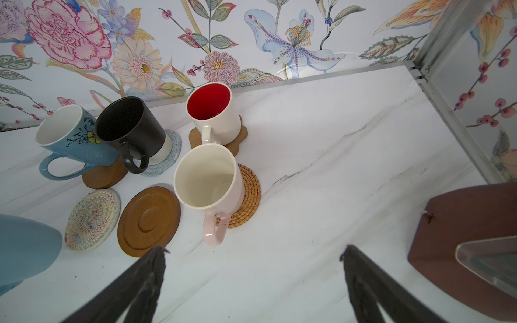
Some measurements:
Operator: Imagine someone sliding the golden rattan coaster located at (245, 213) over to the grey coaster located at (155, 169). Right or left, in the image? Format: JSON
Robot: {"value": "left"}
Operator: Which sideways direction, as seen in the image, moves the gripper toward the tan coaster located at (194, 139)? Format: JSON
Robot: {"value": "left"}
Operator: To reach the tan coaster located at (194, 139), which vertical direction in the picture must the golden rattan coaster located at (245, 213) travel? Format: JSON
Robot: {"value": "up"}
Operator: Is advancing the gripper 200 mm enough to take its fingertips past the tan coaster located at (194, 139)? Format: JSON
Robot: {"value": false}
